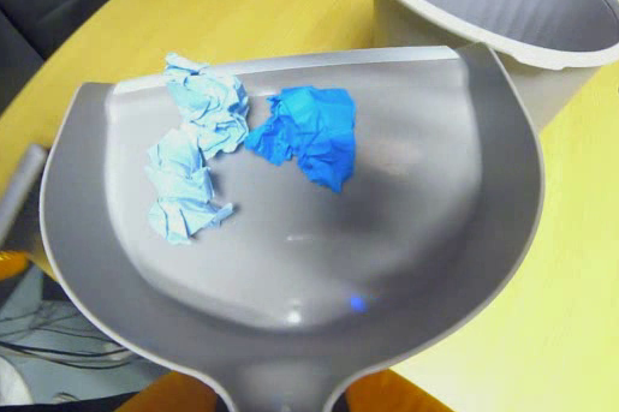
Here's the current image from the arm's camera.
(1) To slide the dark blue paper wad at (308,131) until it touches the light blue paper wad at (188,154), which way, left or right, must the dark blue paper wad at (308,131) be pushed as seen in the image?
Solution: Left.
(2) After mirroring the image left-to-right, would the light blue paper wad at (188,154) sit to the left or right of the dark blue paper wad at (308,131)?
Solution: Right.
(3) If this image loads line by line from the top down, which of the grey dustpan or the light blue paper wad at (188,154) appears on screen first?
Solution: The light blue paper wad.
